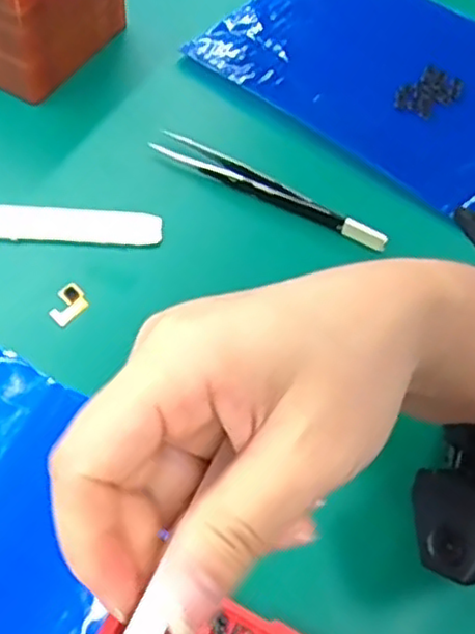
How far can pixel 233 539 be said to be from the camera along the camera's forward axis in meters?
0.167

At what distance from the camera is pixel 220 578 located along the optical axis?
0.165 metres

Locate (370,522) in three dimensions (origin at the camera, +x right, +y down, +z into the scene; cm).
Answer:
(5.1, 7.9, 28.3)

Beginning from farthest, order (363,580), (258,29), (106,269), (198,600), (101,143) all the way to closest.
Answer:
(258,29) > (101,143) > (106,269) > (363,580) > (198,600)

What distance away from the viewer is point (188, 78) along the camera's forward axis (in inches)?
15.76

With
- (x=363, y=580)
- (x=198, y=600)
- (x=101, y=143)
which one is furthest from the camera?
(x=101, y=143)

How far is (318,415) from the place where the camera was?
0.583 ft

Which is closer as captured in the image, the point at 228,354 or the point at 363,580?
the point at 228,354

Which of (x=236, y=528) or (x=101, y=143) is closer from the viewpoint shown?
(x=236, y=528)

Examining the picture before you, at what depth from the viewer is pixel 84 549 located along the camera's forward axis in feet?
0.564

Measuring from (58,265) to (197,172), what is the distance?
86mm

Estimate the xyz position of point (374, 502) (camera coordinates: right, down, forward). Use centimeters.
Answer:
(5.4, 7.3, 28.6)

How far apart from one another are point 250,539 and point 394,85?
31.1 cm

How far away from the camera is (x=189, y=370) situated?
17.2cm

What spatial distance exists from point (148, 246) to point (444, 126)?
18.1 cm

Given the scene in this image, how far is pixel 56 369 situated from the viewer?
0.303 metres

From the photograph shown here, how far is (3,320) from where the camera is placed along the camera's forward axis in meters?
0.311

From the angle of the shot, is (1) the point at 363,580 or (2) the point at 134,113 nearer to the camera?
(1) the point at 363,580

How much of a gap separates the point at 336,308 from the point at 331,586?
0.424ft

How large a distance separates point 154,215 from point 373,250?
0.108 metres

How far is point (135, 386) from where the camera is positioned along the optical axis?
171 millimetres

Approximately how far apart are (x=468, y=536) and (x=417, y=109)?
0.251 meters

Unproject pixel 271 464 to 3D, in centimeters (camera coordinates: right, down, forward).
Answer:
(0.8, 3.5, 17.3)
